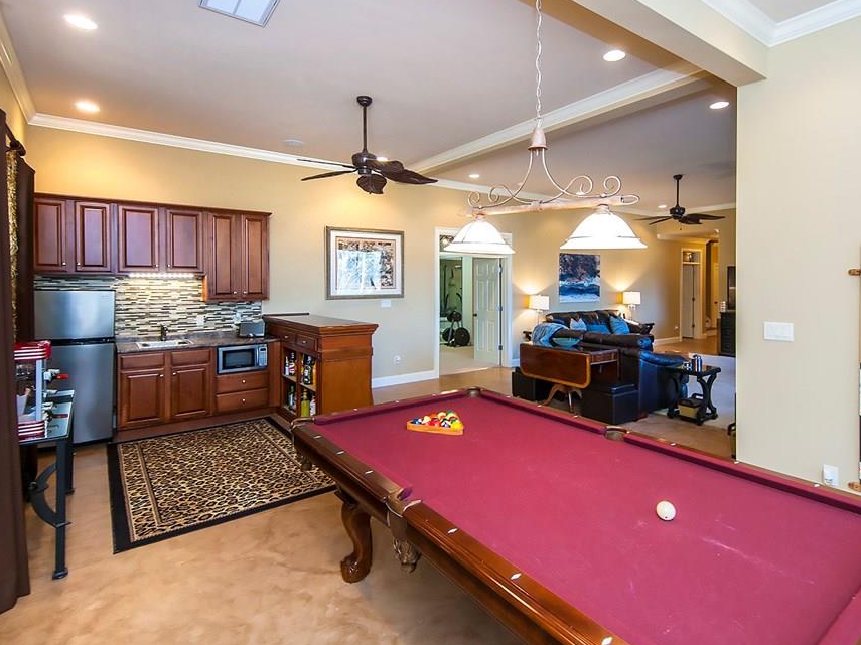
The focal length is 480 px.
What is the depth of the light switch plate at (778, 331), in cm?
313.0
